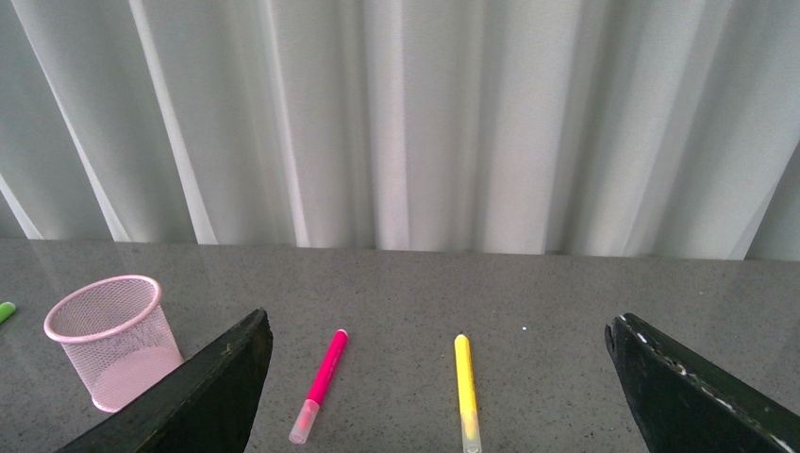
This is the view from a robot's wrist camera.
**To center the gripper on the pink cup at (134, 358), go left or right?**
left

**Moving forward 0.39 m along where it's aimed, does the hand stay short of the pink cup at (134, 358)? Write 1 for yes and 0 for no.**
0

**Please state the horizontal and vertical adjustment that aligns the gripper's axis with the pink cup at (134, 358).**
left 0.244 m, down 0.220 m

